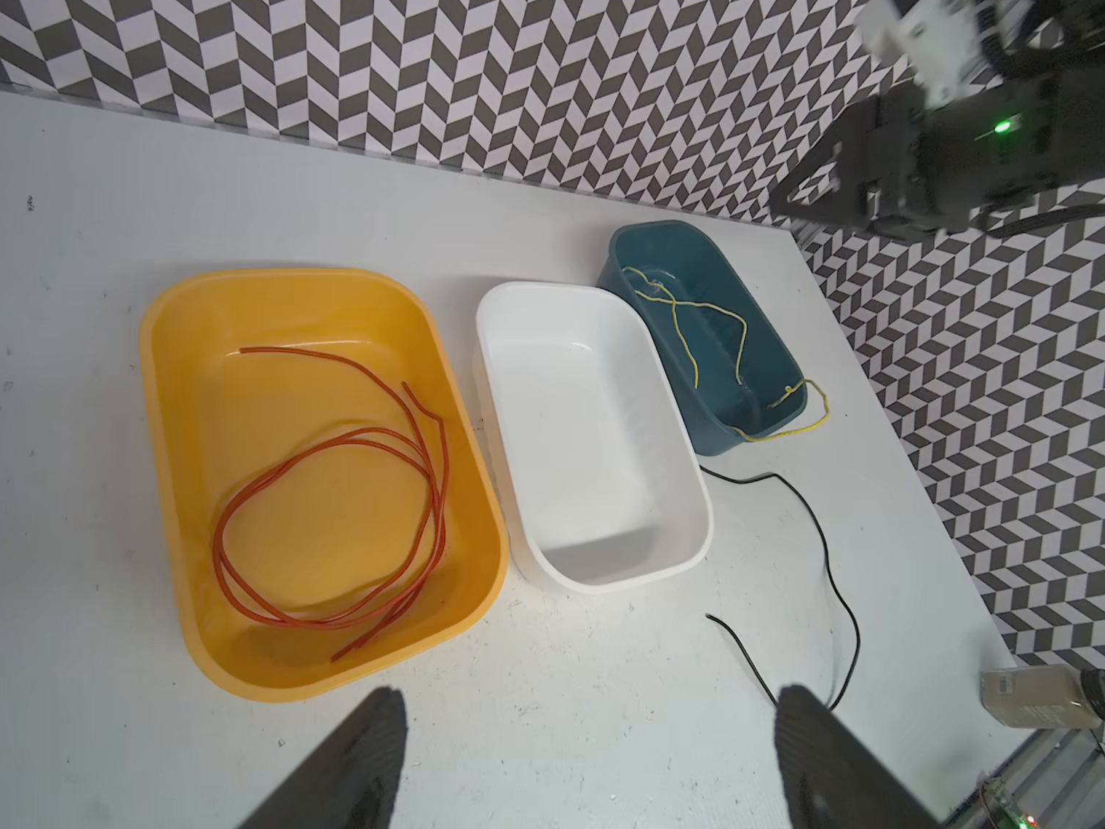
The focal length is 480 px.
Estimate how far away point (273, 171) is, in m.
0.449
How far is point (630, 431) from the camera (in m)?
0.492
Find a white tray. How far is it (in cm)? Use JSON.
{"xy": [697, 501], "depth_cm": 42.8}
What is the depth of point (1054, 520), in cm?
61.0
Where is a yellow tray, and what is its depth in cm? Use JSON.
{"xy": [160, 410], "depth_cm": 26.7}
